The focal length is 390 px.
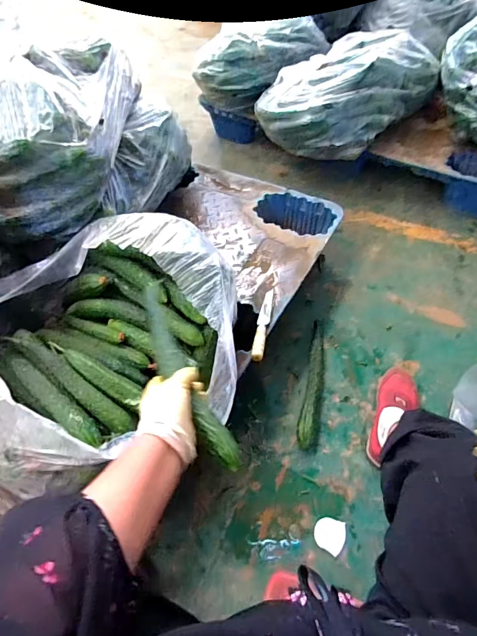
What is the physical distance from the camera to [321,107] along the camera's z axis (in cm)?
115.2

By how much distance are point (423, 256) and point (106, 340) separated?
948 millimetres

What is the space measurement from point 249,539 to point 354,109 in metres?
1.16

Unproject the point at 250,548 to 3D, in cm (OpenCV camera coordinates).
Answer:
(2.5, 46.1, 78.1)

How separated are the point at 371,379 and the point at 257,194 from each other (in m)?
0.62

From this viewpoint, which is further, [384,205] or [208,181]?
[384,205]

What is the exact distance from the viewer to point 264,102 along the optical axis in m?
1.29

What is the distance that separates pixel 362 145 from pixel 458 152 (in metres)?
0.31

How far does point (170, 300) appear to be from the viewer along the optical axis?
754mm

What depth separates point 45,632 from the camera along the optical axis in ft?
0.81

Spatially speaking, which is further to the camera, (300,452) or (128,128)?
(128,128)

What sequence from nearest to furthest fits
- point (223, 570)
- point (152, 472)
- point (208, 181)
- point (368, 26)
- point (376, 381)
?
point (152, 472) < point (223, 570) < point (376, 381) < point (208, 181) < point (368, 26)

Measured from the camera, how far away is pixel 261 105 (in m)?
1.27

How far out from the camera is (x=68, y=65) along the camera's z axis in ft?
2.78

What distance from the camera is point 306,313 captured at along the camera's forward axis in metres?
1.10

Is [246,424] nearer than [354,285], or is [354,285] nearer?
[246,424]

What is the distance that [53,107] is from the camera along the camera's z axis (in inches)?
28.65

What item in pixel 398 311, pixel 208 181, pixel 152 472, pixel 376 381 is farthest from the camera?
pixel 208 181

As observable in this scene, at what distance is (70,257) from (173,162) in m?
0.41

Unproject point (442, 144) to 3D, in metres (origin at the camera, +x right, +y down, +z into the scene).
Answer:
(0.680, -0.579, 1.302)

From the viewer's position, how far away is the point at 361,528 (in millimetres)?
779

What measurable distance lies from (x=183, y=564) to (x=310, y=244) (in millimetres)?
792

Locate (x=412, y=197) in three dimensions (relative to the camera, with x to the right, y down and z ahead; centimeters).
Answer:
(62.2, -43.0, 139.6)
